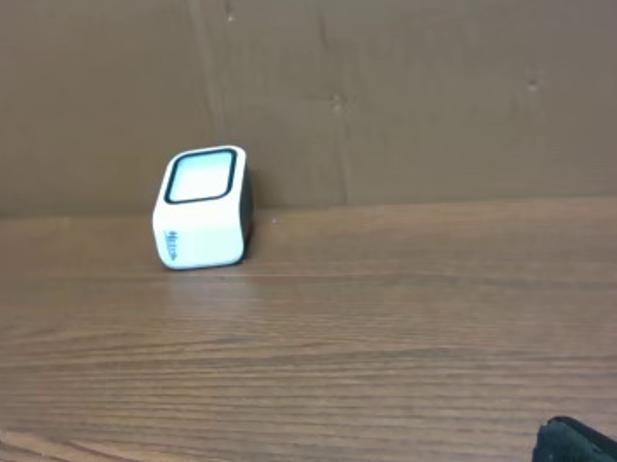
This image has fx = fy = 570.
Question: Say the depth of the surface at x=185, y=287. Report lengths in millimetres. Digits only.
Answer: 534

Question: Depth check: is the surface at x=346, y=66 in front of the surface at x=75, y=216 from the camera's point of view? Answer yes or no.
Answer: yes

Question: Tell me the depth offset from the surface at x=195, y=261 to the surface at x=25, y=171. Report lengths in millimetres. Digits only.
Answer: 208

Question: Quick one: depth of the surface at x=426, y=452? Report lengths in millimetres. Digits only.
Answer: 321

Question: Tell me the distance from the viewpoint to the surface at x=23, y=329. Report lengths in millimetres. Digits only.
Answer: 506

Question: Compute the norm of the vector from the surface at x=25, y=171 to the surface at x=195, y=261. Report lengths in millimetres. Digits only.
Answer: 372

